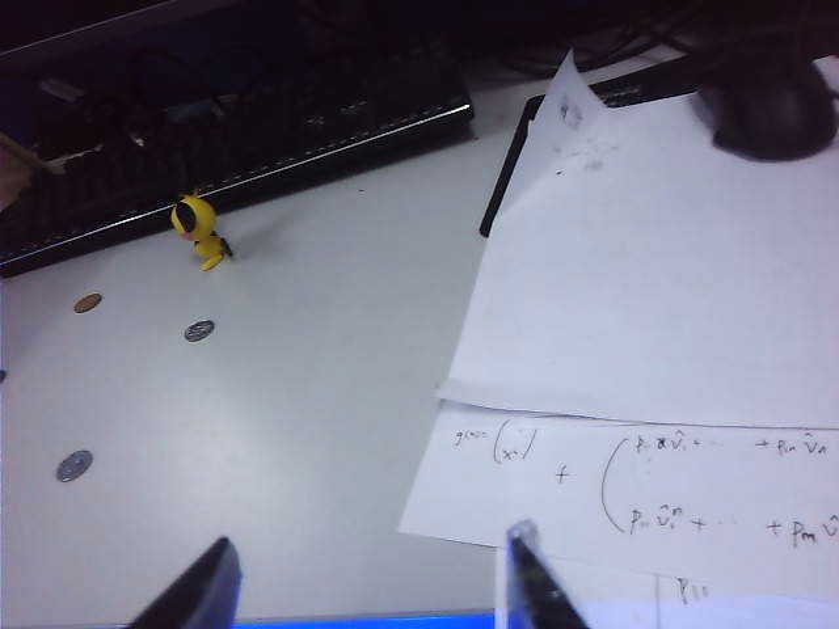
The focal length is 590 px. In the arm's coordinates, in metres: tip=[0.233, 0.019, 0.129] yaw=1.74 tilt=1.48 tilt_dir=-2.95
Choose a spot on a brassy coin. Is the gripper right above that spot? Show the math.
Brassy coin: at (87, 302)
Spot straight below the gripper: below the image
Gap right in the image ≈ -0.286 m
Gap up in the image ≈ 0.302 m
Image right, in the arm's axes = (cos(yaw), sin(yaw)) = (cos(1.74), sin(1.74)) = (-0.168, 0.986)
Image up, in the arm's axes = (-sin(yaw), cos(yaw)) = (-0.986, -0.168)
Move = gap right × image right + gap up × image up = -0.286 × (-0.168, 0.986) + 0.302 × (-0.986, -0.168) = (-0.250, -0.333) m
Target = tip + move = (0.233, 0.019) + (-0.250, -0.333) = (-0.017, -0.314) m
Distance to move = √((-0.250)² + (-0.333)²) = 0.416 m
Lined up (within 0.02 m)? 0.416 ≥ 0.02, so no
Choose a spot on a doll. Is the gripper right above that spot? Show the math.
Doll: at (198, 229)
Spot straight below the gripper: below the image
Gap right in the image ≈ -0.181 m
Gap up in the image ≈ 0.309 m
Image right, in the arm's axes = (cos(yaw), sin(yaw)) = (cos(1.74), sin(1.74)) = (-0.168, 0.986)
Image up, in the arm's axes = (-sin(yaw), cos(yaw)) = (-0.986, -0.168)
Move = gap right × image right + gap up × image up = -0.181 × (-0.168, 0.986) + 0.309 × (-0.986, -0.168) = (-0.274, -0.230) m
Target = tip + move = (0.233, 0.019) + (-0.274, -0.230) = (-0.041, -0.211) m
Distance to move = √((-0.274)² + (-0.230)²) = 0.358 m
Lined up (within 0.02 m)? 0.358 ≥ 0.02, so no
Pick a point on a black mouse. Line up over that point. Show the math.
Black mouse: at (767, 110)
Spot straight below the gripper: below the image
Gap right in the image ≈ 0.189 m
Gap up in the image ≈ 0.304 m
Image right, in the arm's axes = (cos(yaw), sin(yaw)) = (cos(1.74), sin(1.74)) = (-0.168, 0.986)
Image up, in the arm's axes = (-sin(yaw), cos(yaw)) = (-0.986, -0.168)
Move = gap right × image right + gap up × image up = 0.189 × (-0.168, 0.986) + 0.304 × (-0.986, -0.168) = (-0.331, 0.135) m
Target = tip + move = (0.233, 0.019) + (-0.331, 0.135) = (-0.098, 0.154) m
Distance to move = √((-0.331)² + 0.135²) = 0.357 m
Lined up before moving (within 0.02 m)? 0.357 ≥ 0.02, so no
